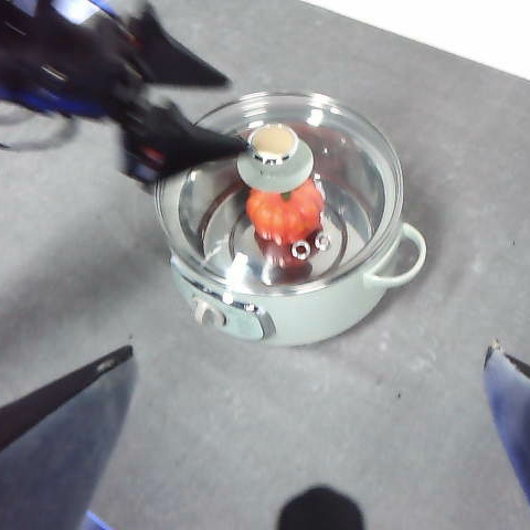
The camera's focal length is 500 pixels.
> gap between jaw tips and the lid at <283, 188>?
327 mm.
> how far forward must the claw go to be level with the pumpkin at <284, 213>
376 mm.
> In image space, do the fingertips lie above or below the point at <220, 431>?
Above.
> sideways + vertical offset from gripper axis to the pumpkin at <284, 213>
Left by 28 mm / down by 64 mm.
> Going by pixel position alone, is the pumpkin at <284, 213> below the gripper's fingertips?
No.
